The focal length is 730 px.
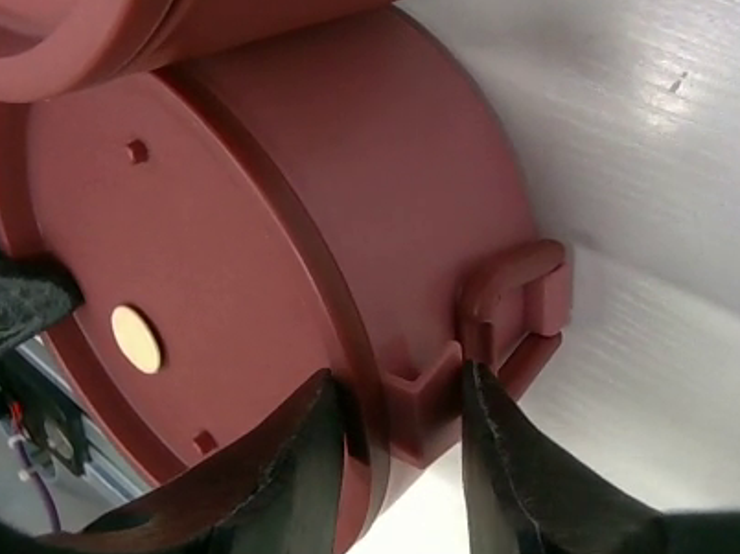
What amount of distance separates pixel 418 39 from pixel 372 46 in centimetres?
1.5

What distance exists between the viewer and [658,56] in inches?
5.52

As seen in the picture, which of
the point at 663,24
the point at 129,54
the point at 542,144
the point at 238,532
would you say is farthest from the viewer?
the point at 542,144

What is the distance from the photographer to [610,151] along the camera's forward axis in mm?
156

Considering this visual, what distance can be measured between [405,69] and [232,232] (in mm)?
51

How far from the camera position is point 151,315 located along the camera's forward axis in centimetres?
19.9

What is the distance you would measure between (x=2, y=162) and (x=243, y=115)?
0.343ft

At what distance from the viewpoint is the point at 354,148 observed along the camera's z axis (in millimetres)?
142

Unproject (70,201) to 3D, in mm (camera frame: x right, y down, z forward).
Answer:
(-80, -20, 202)

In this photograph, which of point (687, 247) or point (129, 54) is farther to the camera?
point (687, 247)

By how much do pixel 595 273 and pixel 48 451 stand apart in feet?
1.617

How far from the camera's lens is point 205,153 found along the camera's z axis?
0.146 meters

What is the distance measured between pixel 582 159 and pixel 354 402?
7.5 centimetres

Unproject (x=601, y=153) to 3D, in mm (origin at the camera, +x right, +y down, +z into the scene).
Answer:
(51, -27, 158)

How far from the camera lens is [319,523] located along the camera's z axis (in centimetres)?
10.3

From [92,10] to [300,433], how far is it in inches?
2.43

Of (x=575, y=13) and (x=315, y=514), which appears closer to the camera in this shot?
(x=315, y=514)

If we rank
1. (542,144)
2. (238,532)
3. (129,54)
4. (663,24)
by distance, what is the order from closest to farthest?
(238,532), (129,54), (663,24), (542,144)

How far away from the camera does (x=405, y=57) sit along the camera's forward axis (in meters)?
0.161

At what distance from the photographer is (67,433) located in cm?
49.9

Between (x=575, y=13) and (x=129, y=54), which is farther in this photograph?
(x=575, y=13)

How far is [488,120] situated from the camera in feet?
0.546

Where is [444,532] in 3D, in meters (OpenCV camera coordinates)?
(0.027, 0.094, 0.263)
